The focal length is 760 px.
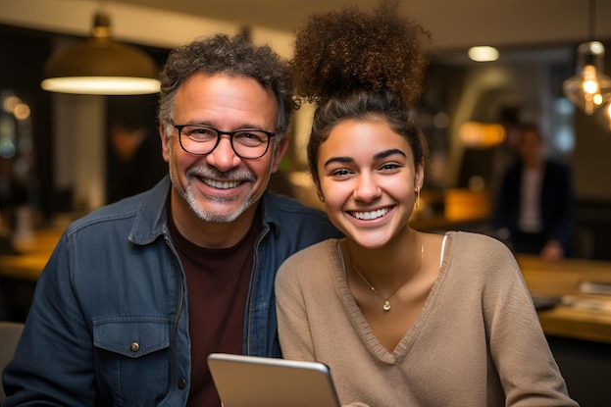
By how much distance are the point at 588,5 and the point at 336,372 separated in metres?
4.76

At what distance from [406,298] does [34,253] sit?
10.7 feet

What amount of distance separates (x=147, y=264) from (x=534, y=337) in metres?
0.95

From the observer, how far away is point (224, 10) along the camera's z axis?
6.05m

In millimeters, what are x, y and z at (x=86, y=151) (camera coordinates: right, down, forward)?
(-2346, -558, 8131)

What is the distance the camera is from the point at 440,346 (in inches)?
65.4

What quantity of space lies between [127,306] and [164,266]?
0.13 meters

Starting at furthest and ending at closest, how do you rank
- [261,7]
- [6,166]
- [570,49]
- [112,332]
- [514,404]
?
[570,49] → [6,166] → [261,7] → [112,332] → [514,404]

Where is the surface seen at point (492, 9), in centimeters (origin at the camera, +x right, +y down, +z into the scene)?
(142, -148, 576)

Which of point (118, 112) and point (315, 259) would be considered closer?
point (315, 259)

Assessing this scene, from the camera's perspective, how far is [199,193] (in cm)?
185

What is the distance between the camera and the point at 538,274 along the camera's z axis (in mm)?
3960

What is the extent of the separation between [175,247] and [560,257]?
11.5ft

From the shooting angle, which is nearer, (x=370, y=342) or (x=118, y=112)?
(x=370, y=342)

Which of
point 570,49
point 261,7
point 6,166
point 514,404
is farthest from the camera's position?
point 570,49

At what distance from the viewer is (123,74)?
3.66 metres

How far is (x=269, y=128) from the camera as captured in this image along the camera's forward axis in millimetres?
1893

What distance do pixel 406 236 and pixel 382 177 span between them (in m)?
0.19

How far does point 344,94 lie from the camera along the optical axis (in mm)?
1726

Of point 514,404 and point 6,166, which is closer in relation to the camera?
point 514,404

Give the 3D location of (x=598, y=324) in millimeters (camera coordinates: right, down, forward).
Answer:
(1113, 458, 2878)

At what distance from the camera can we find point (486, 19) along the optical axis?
617 centimetres

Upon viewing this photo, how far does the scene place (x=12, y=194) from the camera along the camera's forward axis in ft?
24.4
